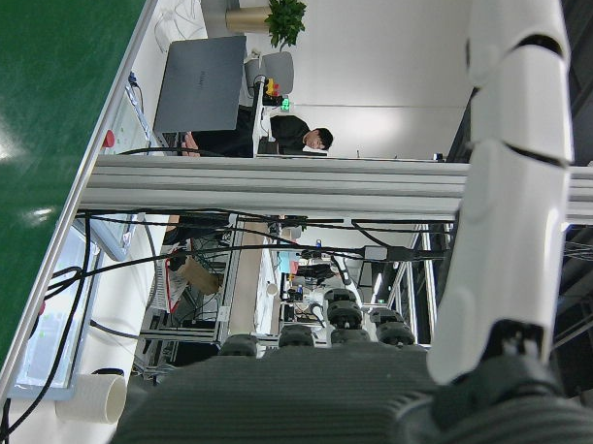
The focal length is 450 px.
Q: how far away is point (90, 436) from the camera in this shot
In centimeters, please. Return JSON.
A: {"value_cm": 92.6}
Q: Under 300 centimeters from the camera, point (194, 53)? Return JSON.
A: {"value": true}
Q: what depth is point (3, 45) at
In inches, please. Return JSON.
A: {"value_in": 10.4}
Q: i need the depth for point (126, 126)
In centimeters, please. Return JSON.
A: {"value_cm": 86.2}
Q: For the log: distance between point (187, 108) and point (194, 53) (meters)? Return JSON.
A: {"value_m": 0.182}
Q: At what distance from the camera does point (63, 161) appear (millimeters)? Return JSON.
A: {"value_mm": 328}
